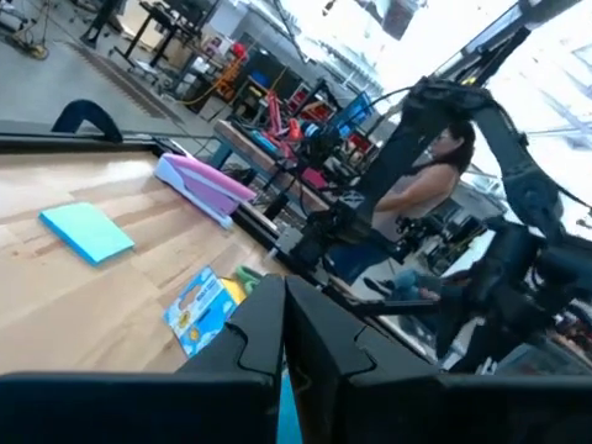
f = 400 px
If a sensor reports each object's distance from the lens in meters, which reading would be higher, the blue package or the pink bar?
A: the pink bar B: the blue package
A: the pink bar

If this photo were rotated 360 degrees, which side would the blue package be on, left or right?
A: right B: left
B: left

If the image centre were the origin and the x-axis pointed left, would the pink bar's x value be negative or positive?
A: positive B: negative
A: positive

